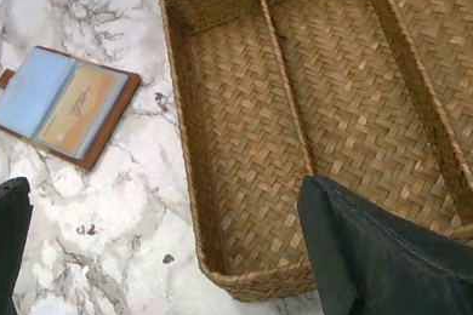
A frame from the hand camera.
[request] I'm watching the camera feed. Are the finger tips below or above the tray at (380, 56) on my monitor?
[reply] below
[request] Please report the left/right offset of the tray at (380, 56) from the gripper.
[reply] 16.3 cm right
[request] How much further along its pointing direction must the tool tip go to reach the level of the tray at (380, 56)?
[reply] 20.6 cm
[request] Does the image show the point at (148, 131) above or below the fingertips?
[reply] above
